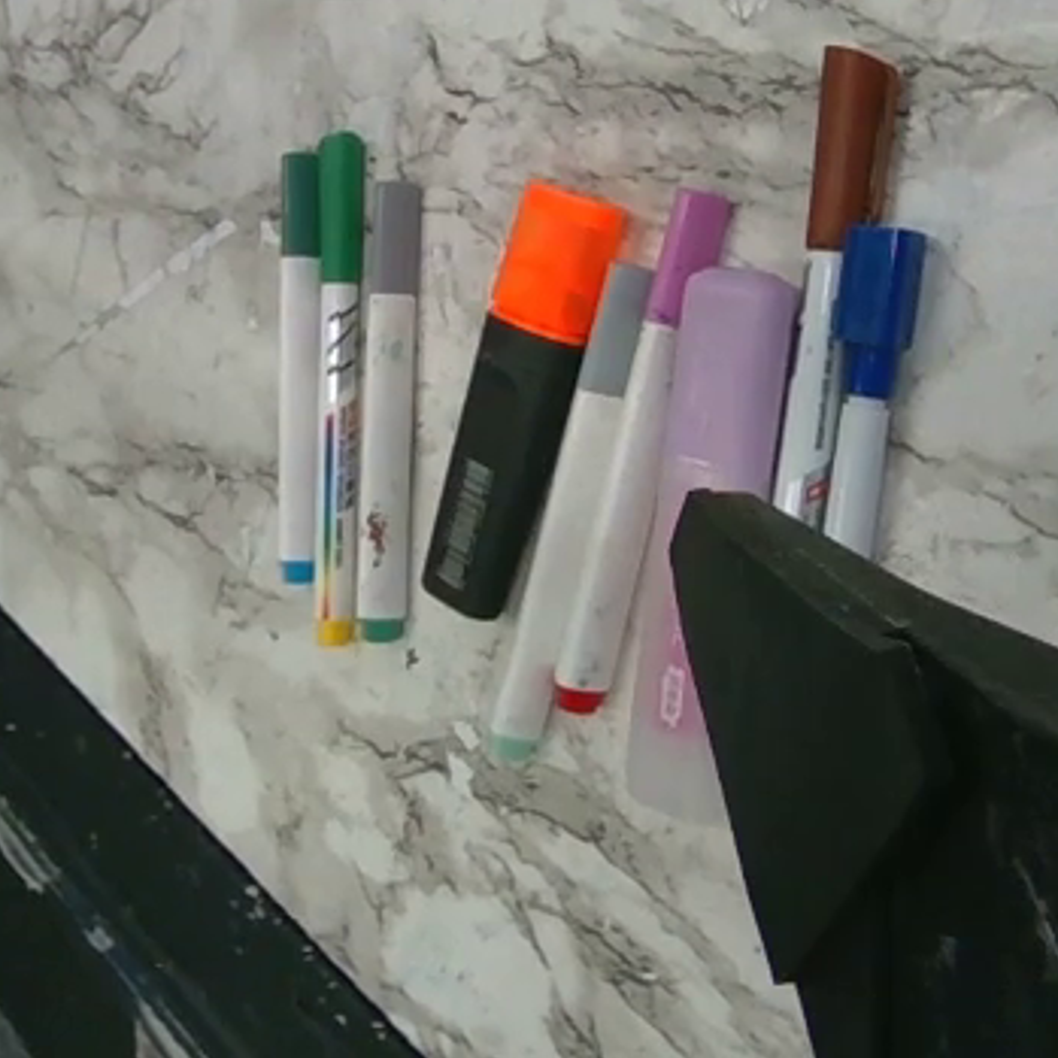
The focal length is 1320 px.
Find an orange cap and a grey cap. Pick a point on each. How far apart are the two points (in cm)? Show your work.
Orange cap: pixel (571, 228), depth ≈ 30.6 cm
Grey cap: pixel (632, 280), depth ≈ 30.0 cm
Gap in the image plane ≈ 1.8 cm
Depth gap = 30.6 - 30.0 = 0.6 cm
Total distance = sqrt(gap in the image plane^2 + depth gap^2) = sqrt(1.8^2 + 0.6^2) = 1.9 cm
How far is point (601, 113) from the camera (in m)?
0.316
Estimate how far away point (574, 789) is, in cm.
31.3
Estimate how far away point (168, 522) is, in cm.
42.5
